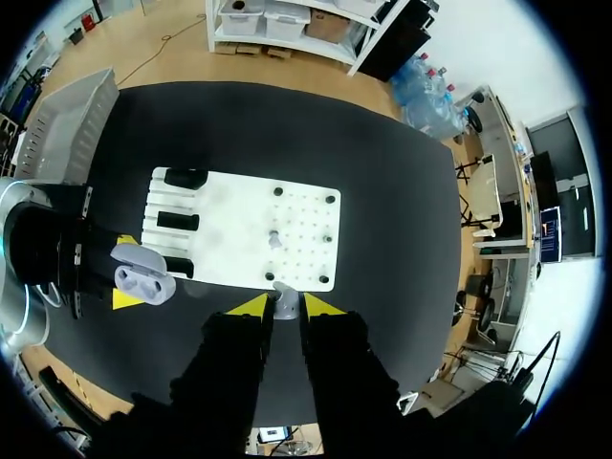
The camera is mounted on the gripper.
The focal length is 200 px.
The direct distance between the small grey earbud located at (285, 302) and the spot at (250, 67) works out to 157 cm.
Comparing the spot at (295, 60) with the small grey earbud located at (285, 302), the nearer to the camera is the small grey earbud located at (285, 302).
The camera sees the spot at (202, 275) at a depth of 25 cm.
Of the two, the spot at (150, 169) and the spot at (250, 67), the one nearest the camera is the spot at (150, 169).
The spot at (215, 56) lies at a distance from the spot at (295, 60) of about 62 cm.
